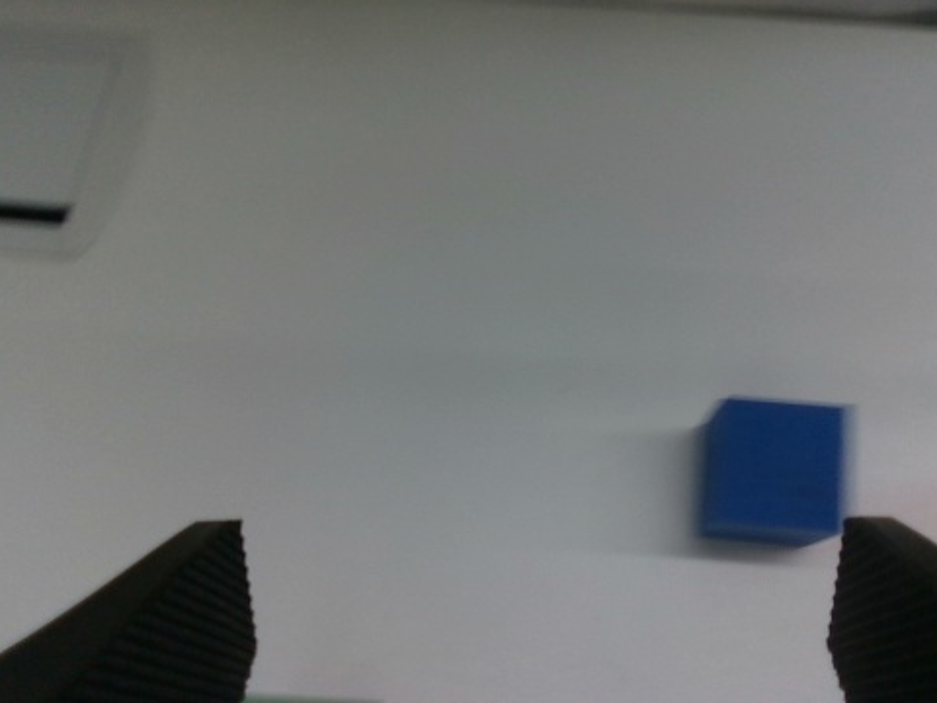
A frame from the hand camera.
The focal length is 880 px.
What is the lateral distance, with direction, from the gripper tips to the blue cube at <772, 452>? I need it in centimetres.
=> Right 9.8 cm
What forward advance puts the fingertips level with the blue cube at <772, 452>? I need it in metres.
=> Around 0.216 m
